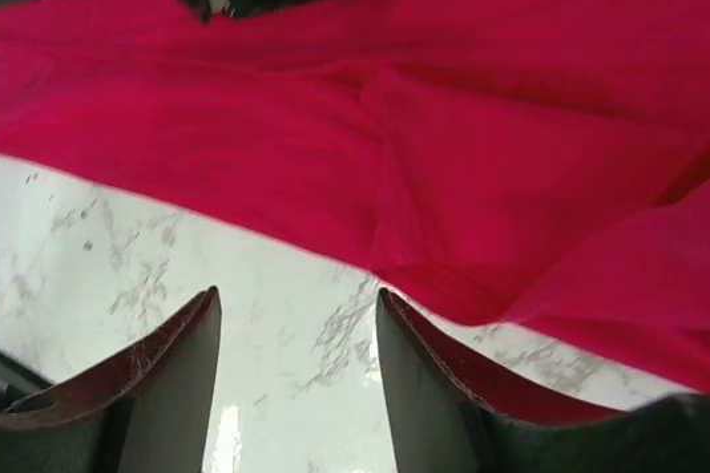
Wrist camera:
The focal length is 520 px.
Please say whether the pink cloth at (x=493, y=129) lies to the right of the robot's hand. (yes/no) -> yes
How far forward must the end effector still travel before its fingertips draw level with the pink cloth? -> 0.102 meters
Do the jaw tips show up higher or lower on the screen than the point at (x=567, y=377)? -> higher
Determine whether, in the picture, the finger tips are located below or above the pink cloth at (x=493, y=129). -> below
